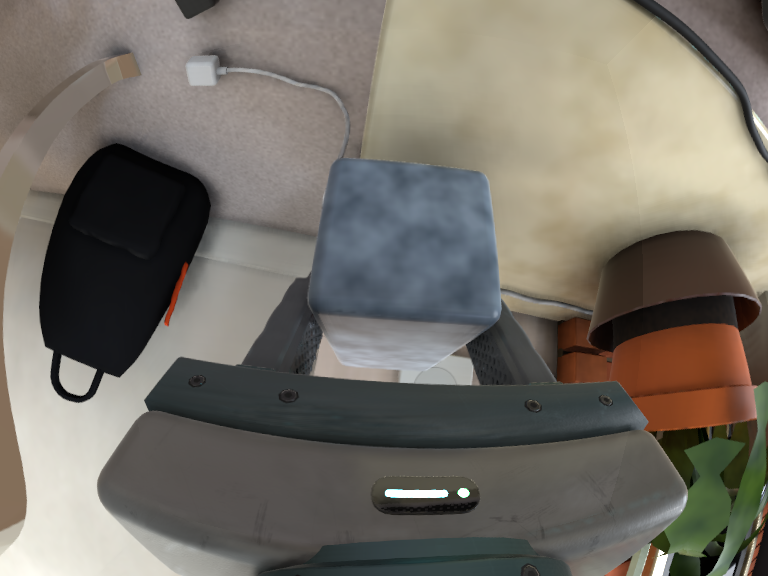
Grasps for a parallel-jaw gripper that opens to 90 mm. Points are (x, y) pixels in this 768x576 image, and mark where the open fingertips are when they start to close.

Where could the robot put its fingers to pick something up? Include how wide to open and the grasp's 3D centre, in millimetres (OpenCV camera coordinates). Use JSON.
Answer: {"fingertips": [[242, 75], [243, 50]], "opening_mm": 42, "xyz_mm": [-180, -288, 328]}

